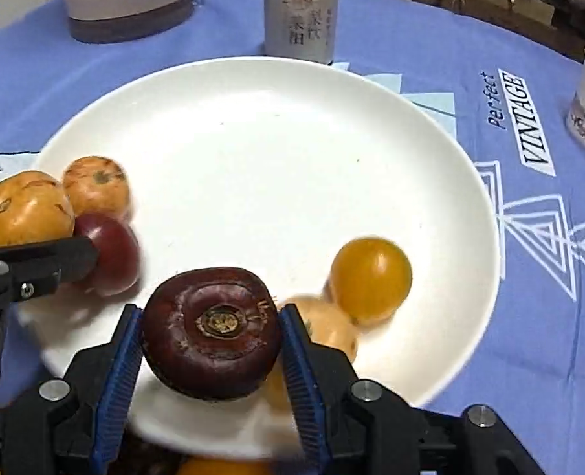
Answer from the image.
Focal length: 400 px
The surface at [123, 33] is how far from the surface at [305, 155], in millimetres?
About 273 millimetres, straight-line.
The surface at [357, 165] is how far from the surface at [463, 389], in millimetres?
About 147 millimetres, straight-line.
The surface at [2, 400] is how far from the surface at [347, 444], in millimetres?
About 168 millimetres, straight-line.
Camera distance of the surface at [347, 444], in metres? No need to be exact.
It's roughly 0.07 metres from the lens.
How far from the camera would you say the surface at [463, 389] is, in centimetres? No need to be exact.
Looks like 17 centimetres.
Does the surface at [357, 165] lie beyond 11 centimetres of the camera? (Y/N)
Y
